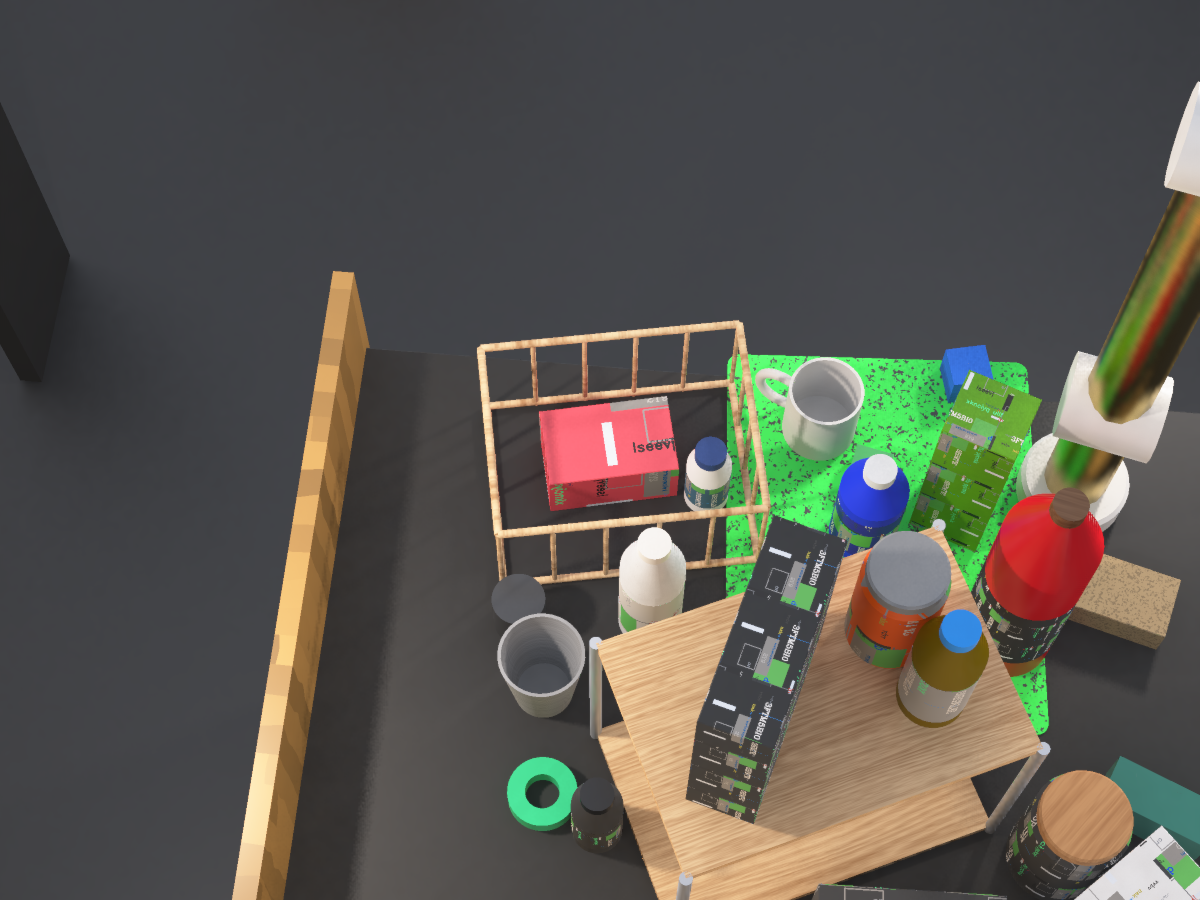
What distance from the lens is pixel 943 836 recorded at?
74.55 inches

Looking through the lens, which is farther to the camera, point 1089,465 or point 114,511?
point 114,511

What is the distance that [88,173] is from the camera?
3.29m

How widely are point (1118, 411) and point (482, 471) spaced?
618 millimetres

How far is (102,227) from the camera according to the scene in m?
3.25

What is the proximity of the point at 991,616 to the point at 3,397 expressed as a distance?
1785mm

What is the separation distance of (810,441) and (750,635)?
1.820 feet

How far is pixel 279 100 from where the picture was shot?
3348mm

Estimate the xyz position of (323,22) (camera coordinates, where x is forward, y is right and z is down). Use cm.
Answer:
(341.1, -45.2, -69.9)

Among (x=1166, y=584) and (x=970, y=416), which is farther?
(x=1166, y=584)

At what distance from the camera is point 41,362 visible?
3122mm

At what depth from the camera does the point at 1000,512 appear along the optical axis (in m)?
2.04

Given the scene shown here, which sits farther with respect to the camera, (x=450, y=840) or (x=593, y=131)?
(x=593, y=131)

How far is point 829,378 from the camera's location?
2.05m

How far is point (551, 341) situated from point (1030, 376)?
136.7 cm

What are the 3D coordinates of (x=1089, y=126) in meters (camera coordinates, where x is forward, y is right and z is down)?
(3.330, 0.781, -0.516)

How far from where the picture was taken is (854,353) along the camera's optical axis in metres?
3.16
